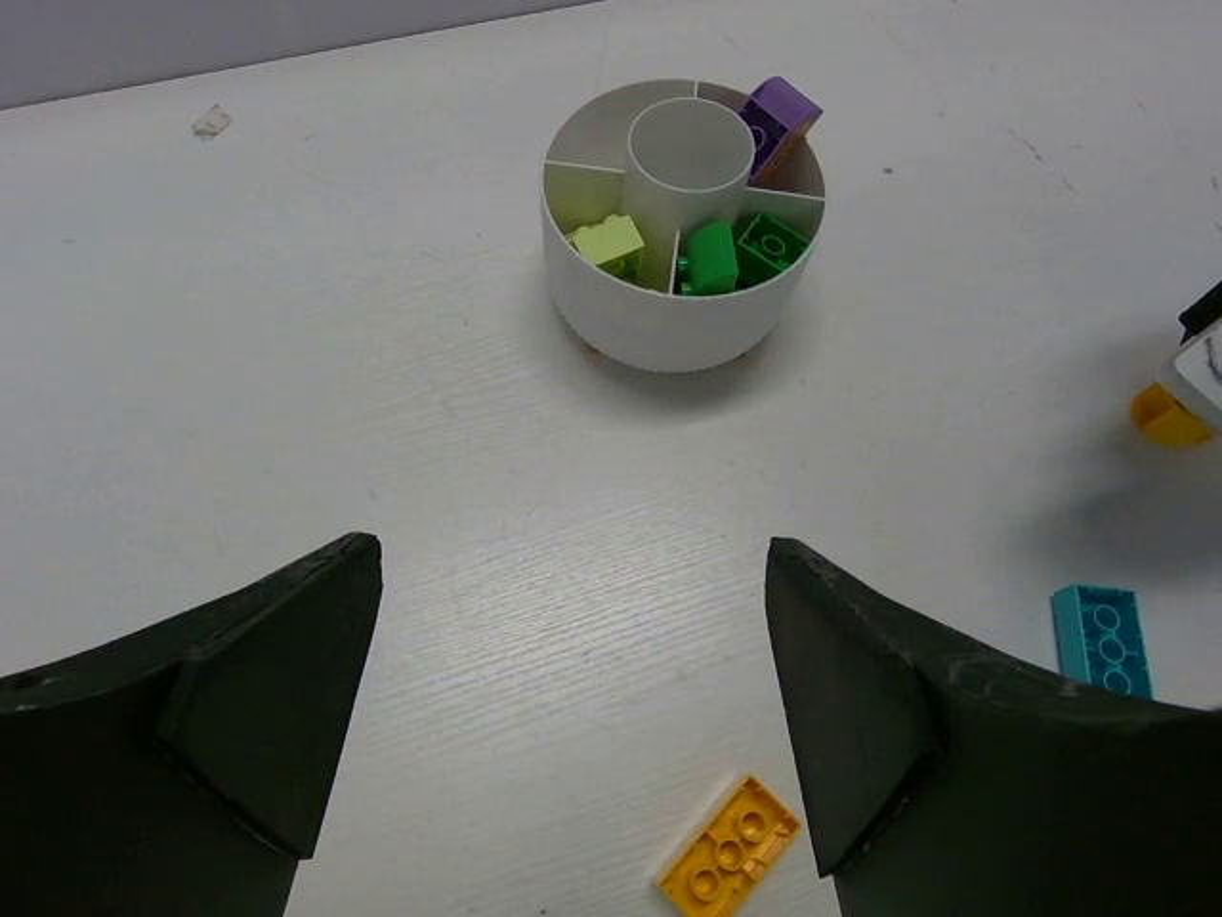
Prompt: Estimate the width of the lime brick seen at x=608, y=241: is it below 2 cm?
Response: No

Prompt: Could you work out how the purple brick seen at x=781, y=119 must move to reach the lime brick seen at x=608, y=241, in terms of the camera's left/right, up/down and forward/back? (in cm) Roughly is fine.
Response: Left 9 cm, down 7 cm, back 1 cm

